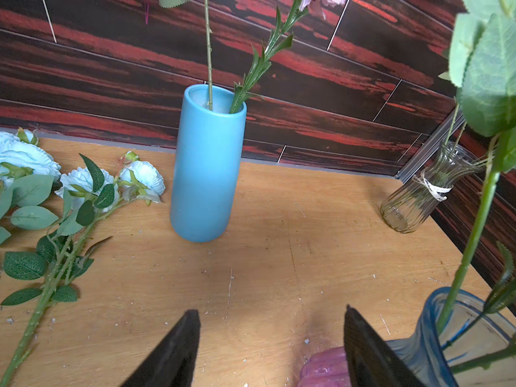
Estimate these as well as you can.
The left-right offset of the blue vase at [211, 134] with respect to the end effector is 63 mm left.
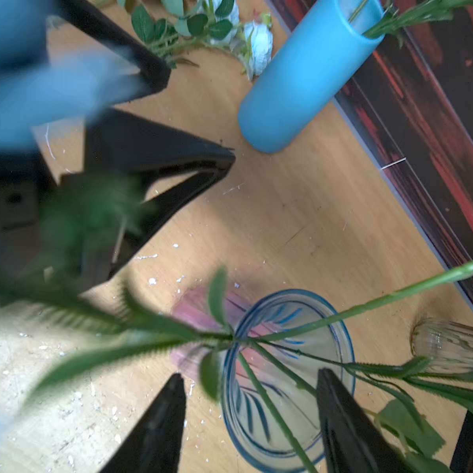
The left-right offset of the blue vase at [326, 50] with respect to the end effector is 85 mm right.
